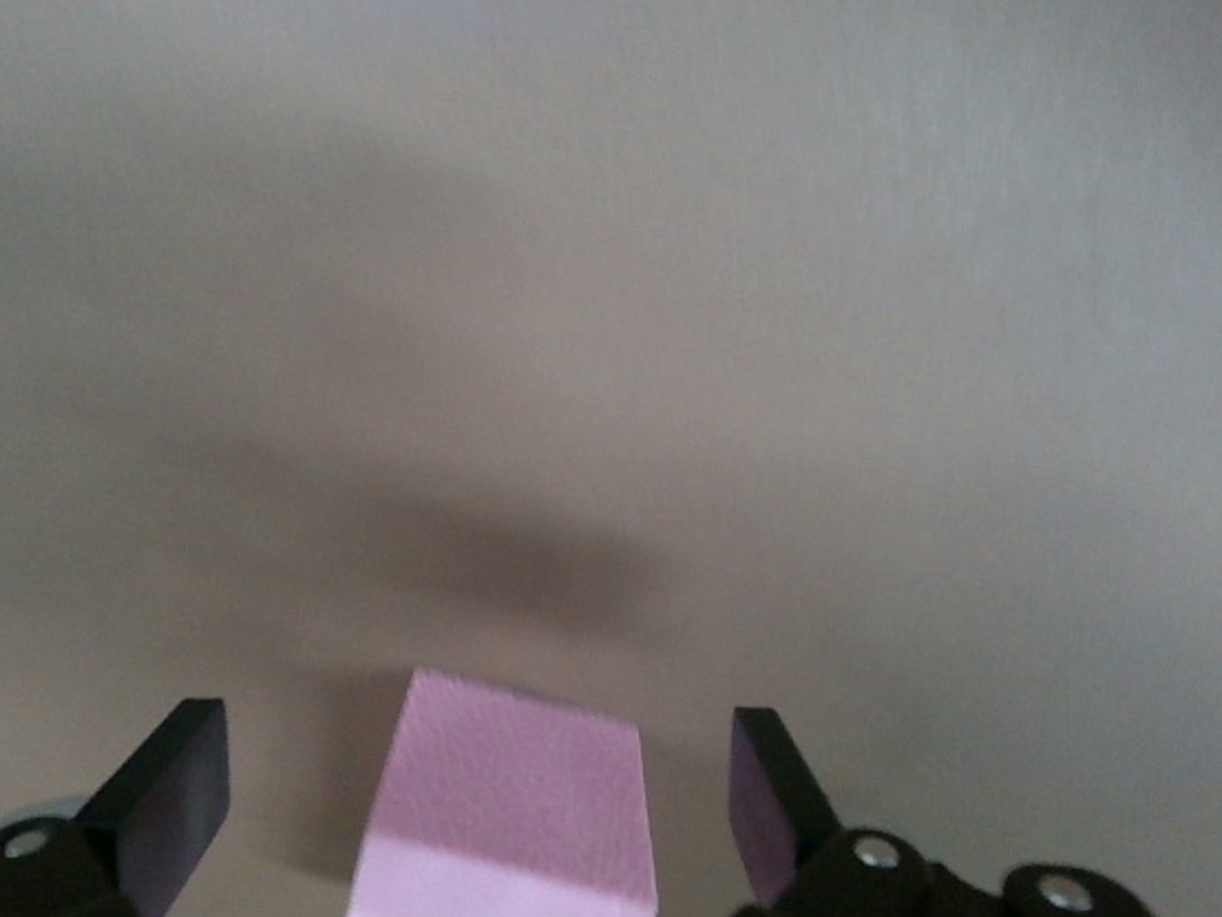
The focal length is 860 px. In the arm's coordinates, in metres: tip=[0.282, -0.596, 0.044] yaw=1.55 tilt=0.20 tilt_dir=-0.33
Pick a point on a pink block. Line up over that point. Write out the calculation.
Pink block: at (509, 809)
Spot straight below the gripper: (506, 615)
Gap right in the image ≈ 0.004 m
Gap up in the image ≈ -0.022 m
Image right, in the arm's axes = (cos(yaw), sin(yaw)) = (cos(1.55), sin(1.55)) = (0.021, 1.000)
Image up, in the arm's axes = (-sin(yaw), cos(yaw)) = (-1.000, 0.021)
Move = gap right * image right + gap up * image up = 0.004 * (0.021, 1.000) + (-0.022) * (-1.000, 0.021) = (0.022, 0.004) m
Target = tip + move = (0.282, -0.596) + (0.022, 0.004) = (0.304, -0.592) m
Length of the move = sqrt(0.022^2 + 0.004^2) = 0.022 m
Already lined up (within 0.02 m)? 0.022 >= 0.02, so no
